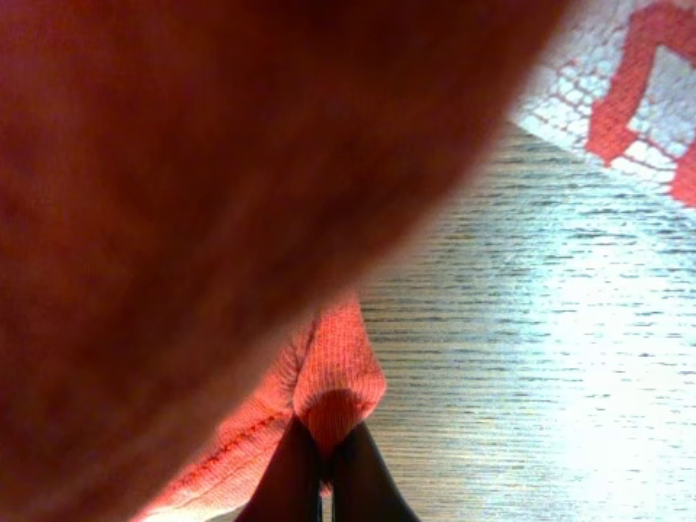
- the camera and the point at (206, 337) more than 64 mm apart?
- Yes
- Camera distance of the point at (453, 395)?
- Approximately 92 mm.
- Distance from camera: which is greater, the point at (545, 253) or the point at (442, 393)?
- That would be the point at (442, 393).
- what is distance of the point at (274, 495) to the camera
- Roughly 60 mm.
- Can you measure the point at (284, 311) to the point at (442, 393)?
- I get 35 mm.
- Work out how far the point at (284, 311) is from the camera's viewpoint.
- The camera is 85 mm from the point at (284, 311).
